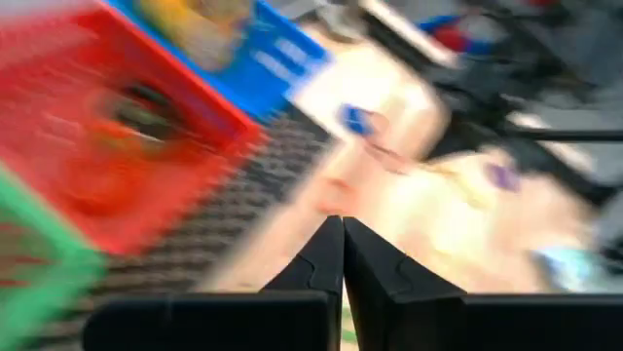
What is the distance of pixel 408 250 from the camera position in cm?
44.1

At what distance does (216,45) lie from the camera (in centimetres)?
25.9

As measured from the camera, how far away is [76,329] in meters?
0.165

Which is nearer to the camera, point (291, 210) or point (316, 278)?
point (316, 278)

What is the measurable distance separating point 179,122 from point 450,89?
33.8 centimetres

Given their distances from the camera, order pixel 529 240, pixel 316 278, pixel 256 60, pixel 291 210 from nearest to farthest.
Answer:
pixel 316 278
pixel 256 60
pixel 291 210
pixel 529 240

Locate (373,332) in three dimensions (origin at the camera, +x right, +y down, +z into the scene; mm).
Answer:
(13, 34, 69)

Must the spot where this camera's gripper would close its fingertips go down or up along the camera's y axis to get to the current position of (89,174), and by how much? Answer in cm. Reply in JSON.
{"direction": "up", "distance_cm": 2.2}

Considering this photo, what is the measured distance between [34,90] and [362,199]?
1.205ft

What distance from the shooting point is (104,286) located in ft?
0.583

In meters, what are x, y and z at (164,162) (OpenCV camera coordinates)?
(-0.107, -0.012, 0.226)

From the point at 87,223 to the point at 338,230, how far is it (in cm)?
17.4

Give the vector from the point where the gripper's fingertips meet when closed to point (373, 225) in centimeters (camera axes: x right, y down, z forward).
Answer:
(7.2, 4.7, 33.0)

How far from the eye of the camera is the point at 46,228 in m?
0.138

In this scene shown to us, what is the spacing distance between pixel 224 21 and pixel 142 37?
65 mm

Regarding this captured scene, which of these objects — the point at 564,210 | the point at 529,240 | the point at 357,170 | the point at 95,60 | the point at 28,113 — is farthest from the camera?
the point at 564,210

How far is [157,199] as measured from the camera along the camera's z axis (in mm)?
211

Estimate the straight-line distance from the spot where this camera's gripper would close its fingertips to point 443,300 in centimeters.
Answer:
7.1

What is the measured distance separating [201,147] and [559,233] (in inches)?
26.13

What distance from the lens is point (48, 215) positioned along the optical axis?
0.462 ft

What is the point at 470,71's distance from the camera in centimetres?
38.7

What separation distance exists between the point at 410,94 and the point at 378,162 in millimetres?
217

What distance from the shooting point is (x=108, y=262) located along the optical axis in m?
0.182

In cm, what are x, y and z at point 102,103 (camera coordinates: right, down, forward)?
(-15.4, -5.4, 22.7)

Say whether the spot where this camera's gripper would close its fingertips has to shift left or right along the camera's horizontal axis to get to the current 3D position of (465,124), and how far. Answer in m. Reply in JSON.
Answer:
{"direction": "right", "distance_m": 0.176}

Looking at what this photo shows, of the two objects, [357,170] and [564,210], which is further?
[564,210]
